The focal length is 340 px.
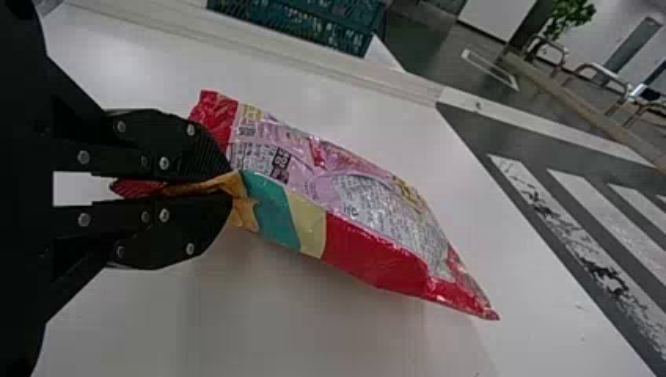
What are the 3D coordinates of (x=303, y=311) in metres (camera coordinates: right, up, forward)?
(-0.024, -0.086, 0.234)

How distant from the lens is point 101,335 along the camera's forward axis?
0.18 m

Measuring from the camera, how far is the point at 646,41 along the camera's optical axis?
984.3cm

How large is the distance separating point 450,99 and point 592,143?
2575 millimetres

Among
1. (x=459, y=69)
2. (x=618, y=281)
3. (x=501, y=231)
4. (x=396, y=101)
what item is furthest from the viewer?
(x=459, y=69)

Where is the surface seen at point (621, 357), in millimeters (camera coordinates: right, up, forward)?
(267, -161, 320)

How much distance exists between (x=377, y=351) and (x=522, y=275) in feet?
0.69

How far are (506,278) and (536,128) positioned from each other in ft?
14.46

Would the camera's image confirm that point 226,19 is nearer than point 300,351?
No

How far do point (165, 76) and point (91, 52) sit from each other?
7.8 cm

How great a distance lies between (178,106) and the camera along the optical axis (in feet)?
1.19

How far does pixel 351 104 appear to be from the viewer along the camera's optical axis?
1.746ft

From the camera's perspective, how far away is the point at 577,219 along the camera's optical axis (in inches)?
97.66

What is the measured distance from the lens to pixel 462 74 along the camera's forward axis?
15.534 ft

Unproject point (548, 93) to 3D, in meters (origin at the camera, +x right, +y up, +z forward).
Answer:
(3.979, 1.770, 6.397)

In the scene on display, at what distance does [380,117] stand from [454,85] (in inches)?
154.42

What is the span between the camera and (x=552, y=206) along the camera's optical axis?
2.47 m

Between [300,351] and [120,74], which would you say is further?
[120,74]

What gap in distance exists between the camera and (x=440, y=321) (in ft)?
0.89

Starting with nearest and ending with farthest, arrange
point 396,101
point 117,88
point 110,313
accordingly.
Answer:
point 110,313, point 117,88, point 396,101

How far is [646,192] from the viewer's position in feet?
12.38

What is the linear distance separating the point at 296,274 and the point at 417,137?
0.34 meters

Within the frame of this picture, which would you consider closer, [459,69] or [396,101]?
[396,101]
